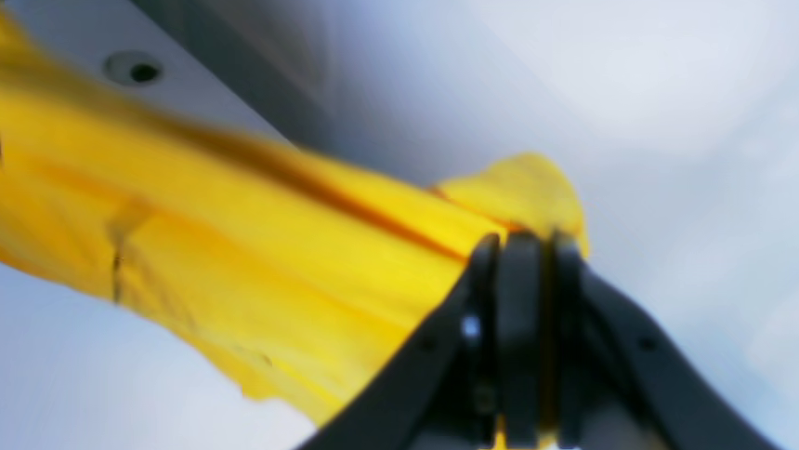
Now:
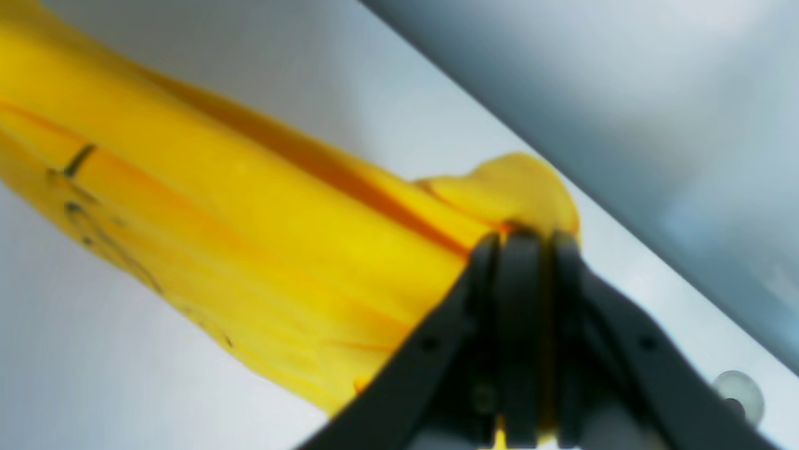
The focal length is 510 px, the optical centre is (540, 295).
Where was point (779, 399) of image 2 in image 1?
out of view
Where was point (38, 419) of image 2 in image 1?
out of view
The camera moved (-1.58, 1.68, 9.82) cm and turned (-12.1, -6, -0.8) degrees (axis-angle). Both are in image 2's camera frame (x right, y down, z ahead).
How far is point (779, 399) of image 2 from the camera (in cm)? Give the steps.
Same point in image 1: out of view, so can't triangulate
Depth: about 59.6 cm
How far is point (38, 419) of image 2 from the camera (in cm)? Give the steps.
Same point in image 1: out of view, so can't triangulate
Depth: about 41.0 cm
